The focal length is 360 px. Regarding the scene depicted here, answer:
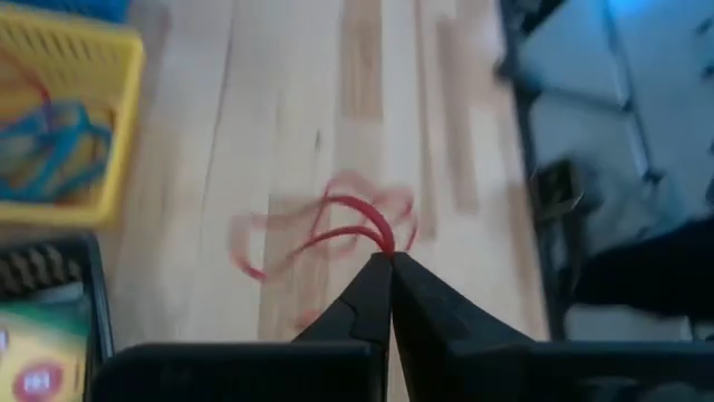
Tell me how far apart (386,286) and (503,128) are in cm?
31.8

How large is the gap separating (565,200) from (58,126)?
36.3cm

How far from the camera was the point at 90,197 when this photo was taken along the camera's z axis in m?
0.22

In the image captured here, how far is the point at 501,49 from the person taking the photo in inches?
15.33

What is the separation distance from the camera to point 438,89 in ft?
1.13

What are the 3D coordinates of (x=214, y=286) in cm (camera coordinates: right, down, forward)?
(-9.3, 5.3, 23.2)

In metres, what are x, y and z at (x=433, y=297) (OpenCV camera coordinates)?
(0.015, 0.019, 0.075)

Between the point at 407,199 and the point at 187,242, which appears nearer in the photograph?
the point at 187,242

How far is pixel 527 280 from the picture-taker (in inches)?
12.04

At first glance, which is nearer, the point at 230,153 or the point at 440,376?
the point at 440,376

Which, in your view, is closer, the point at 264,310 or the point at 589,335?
the point at 264,310

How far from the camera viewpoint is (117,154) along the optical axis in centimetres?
18.4

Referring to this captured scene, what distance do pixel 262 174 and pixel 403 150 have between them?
0.393 ft

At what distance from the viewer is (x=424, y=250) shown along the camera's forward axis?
286 mm

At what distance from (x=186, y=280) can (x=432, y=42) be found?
309 mm

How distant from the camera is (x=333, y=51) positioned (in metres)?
0.32

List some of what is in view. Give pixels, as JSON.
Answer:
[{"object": "thin red rubber band", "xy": [334, 223]}]

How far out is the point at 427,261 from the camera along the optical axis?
11.16 inches
